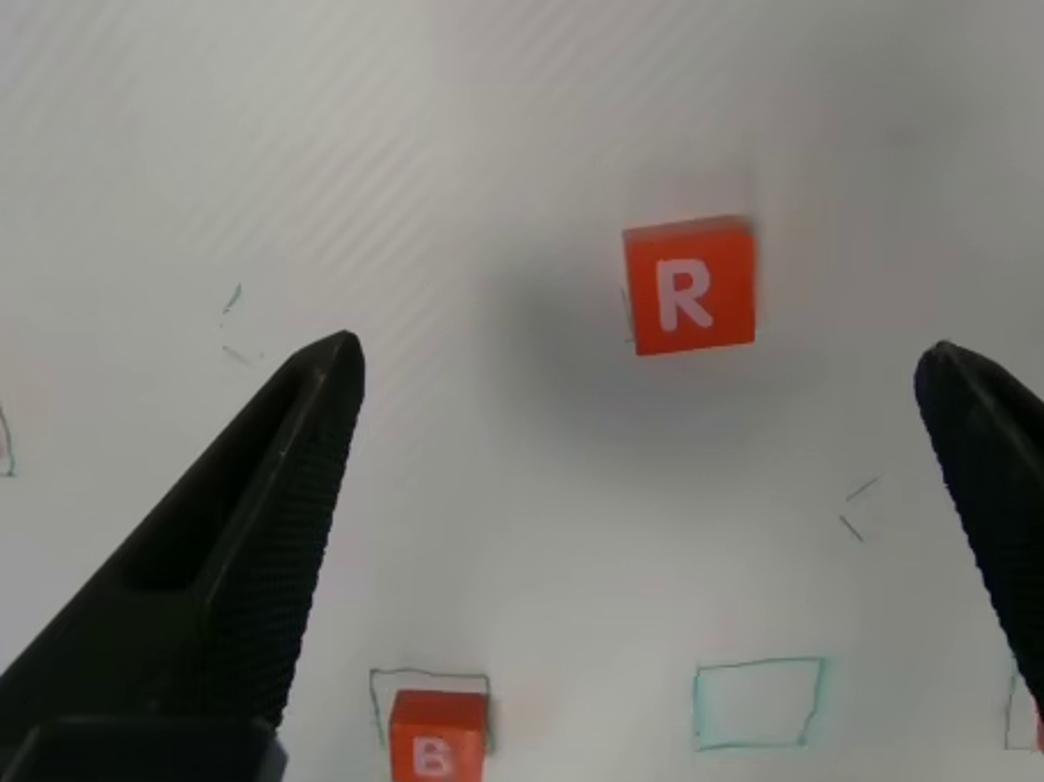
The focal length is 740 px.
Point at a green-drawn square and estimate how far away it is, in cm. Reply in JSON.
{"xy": [744, 682], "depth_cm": 24.7}
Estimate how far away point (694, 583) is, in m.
0.231
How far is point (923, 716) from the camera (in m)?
0.255
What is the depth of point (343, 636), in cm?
23.9
